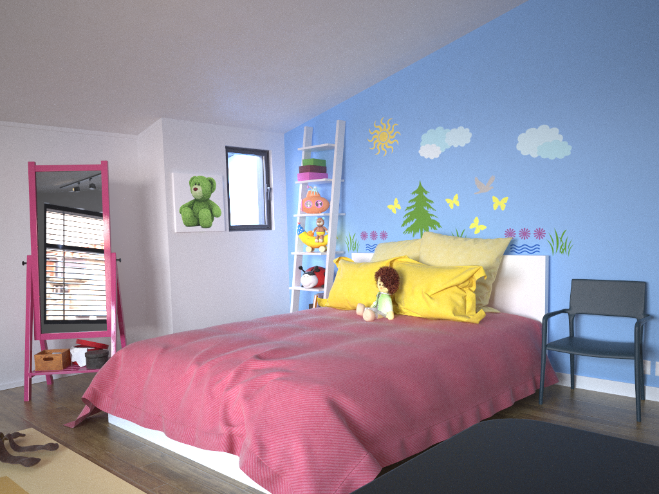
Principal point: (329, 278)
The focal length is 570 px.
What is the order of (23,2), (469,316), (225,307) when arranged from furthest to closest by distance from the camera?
(225,307), (469,316), (23,2)

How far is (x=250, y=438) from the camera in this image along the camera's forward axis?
2.04 metres

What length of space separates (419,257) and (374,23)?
4.89ft

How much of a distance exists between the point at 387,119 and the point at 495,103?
868 millimetres

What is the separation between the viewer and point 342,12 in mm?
3194

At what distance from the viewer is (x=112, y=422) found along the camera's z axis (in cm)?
304

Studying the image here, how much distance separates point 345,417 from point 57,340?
2743 millimetres

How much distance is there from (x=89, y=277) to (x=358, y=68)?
7.54 feet

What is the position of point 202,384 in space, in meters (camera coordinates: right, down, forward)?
(-0.54, 0.46, 2.44)

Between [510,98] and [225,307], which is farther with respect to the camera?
[225,307]

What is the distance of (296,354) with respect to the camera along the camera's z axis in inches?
101

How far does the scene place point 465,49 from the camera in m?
3.79

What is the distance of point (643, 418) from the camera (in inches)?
115

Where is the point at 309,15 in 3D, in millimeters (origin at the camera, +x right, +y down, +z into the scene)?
(-109, -1457, 3153)

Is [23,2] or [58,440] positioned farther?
[58,440]

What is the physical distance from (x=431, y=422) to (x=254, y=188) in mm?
3021

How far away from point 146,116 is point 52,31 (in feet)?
4.10

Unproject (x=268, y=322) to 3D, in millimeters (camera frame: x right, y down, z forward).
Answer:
(-367, 264, 3402)

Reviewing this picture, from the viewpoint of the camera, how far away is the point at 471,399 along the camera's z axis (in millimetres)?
2687

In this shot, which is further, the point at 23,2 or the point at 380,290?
the point at 380,290

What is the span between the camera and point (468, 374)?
2.72m

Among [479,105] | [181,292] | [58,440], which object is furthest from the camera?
[181,292]

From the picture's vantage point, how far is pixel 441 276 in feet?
10.9
